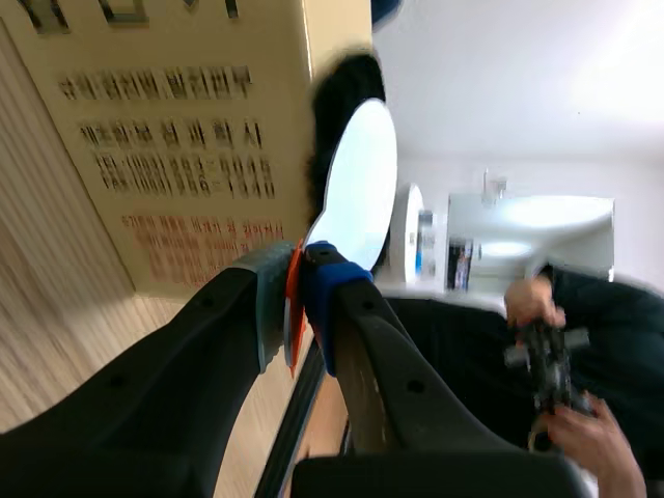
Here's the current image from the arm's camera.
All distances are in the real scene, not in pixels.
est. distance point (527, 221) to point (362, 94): 2.645 m
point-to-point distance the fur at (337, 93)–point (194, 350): 0.089 m
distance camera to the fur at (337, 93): 0.125 m
